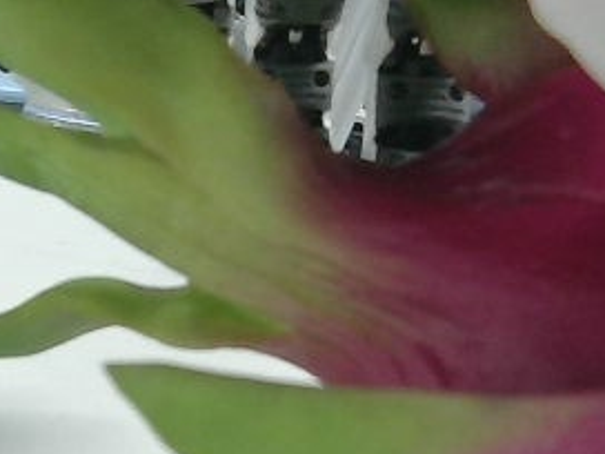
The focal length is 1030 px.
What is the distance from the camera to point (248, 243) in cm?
12.3

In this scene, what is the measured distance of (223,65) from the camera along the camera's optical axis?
4.65 inches

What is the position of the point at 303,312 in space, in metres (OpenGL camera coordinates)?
(0.000, -0.010, -0.126)

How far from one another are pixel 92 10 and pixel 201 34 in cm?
1.3

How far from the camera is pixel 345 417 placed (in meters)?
0.118

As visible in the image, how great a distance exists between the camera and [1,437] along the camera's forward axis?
11.51 inches

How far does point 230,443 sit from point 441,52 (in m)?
0.052

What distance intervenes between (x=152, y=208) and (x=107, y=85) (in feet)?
0.060

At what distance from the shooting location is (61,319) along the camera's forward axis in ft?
0.628

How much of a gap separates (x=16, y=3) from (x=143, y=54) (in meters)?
0.015

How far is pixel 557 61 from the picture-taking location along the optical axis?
4.45 inches

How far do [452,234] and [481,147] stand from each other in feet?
0.035

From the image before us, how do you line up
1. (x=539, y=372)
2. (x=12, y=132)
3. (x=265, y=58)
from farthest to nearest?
(x=265, y=58), (x=12, y=132), (x=539, y=372)

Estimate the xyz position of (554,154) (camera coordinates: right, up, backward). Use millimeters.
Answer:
(27, 8, -116)

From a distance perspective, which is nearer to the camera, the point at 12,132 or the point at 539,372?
the point at 539,372

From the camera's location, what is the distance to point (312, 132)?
0.407 feet

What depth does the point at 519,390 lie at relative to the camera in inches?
4.50

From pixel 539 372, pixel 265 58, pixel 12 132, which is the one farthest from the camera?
pixel 265 58

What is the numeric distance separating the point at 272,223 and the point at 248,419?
0.076 ft

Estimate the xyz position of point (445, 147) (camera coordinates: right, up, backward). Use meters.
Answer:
(0.017, 0.009, -0.123)

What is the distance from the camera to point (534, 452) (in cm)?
10.9

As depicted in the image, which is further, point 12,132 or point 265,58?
point 265,58
